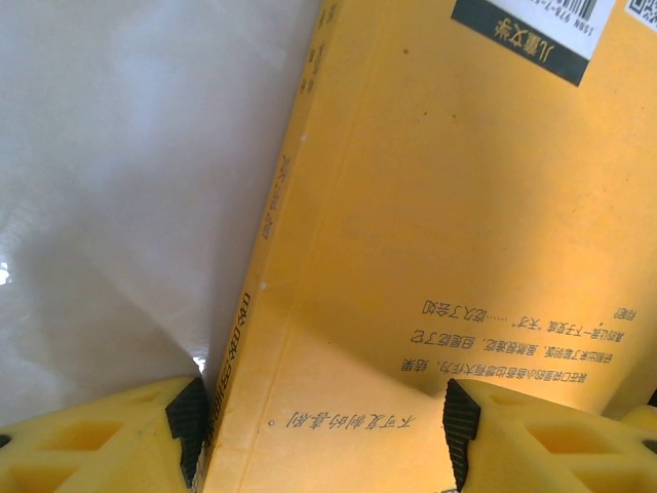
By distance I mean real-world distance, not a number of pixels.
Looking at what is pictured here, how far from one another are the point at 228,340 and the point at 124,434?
2.9 centimetres

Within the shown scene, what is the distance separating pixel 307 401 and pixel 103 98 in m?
0.069

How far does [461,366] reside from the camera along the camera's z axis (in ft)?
0.320

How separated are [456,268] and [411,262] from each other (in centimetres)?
1.2

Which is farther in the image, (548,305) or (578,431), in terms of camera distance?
(548,305)

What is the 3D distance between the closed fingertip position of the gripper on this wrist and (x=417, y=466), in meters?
0.036

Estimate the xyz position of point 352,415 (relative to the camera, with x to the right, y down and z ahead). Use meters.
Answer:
(0.007, 0.037, 0.091)

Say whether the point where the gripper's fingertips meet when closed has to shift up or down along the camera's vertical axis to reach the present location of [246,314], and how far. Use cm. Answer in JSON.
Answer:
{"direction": "up", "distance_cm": 2.2}

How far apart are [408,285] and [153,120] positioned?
0.057 meters

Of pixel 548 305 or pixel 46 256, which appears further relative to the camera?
pixel 548 305

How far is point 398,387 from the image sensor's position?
93 mm

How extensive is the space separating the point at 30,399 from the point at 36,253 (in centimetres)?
3.1

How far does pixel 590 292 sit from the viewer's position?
0.104 meters

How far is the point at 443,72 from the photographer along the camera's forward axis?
0.230 ft

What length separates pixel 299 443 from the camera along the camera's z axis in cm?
8.9

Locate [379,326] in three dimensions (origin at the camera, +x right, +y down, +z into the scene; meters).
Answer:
(0.012, 0.016, 0.084)

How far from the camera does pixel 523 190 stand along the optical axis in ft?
0.279

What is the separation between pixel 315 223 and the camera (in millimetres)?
72

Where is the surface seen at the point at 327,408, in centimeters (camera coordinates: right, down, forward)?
(0.1, 3.4, 8.8)

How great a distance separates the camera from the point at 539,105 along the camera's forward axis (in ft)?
0.259

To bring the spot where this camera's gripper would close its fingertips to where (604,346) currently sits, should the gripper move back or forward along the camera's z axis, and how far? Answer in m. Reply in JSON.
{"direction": "forward", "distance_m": 0.021}

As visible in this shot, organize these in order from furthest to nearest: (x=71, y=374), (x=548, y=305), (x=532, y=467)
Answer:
(x=548, y=305) → (x=71, y=374) → (x=532, y=467)

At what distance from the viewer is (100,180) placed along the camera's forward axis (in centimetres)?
7.1

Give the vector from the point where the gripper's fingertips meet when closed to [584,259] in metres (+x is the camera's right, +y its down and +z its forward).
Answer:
(0.064, -0.032, 0.005)

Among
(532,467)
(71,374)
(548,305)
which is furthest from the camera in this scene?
(548,305)

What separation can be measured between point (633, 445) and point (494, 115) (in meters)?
0.060
